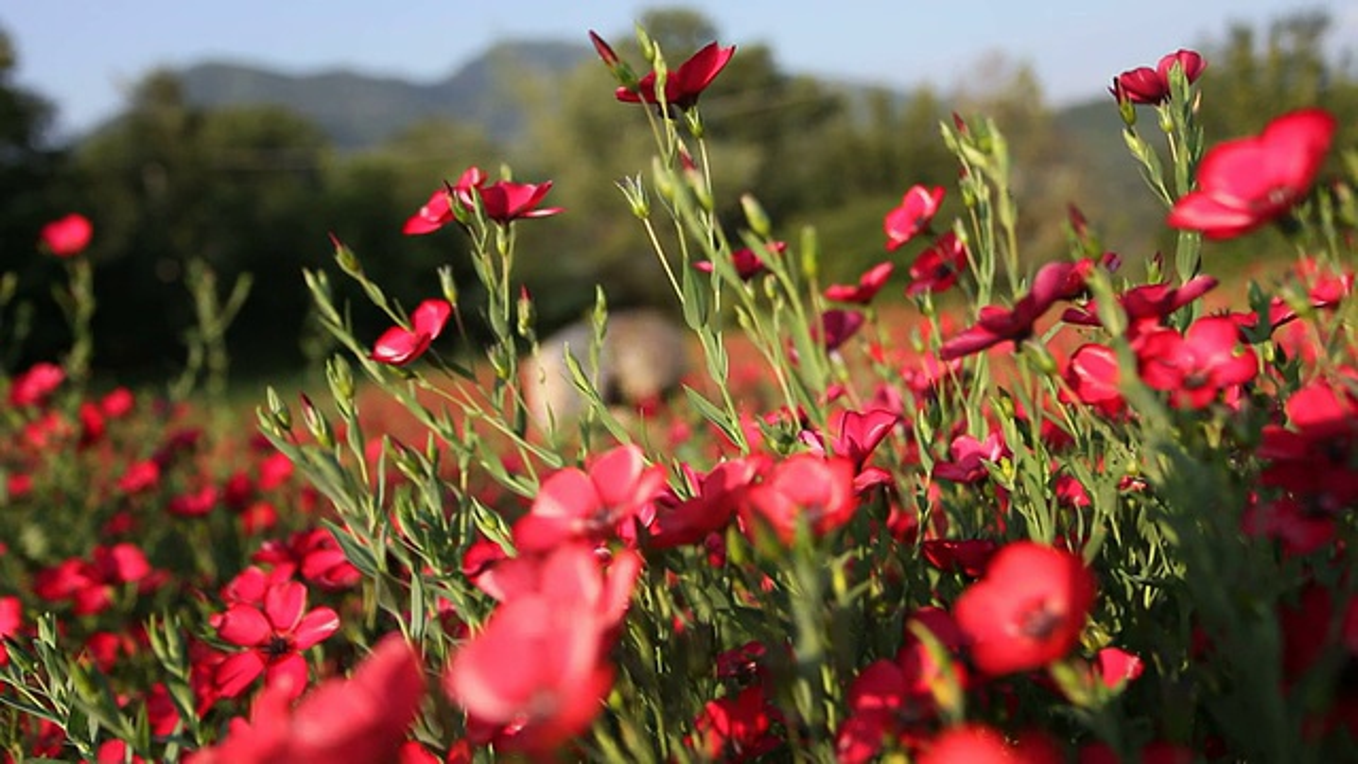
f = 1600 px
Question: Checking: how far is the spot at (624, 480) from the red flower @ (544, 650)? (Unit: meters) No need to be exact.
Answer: 0.03

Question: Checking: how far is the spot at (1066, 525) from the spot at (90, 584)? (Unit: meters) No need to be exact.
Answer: 0.20

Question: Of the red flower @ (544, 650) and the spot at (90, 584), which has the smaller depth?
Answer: red flower @ (544, 650)

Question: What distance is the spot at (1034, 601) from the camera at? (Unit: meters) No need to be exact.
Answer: 0.28

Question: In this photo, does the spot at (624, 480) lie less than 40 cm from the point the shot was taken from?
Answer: yep

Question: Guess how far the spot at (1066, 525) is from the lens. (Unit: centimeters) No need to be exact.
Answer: 30

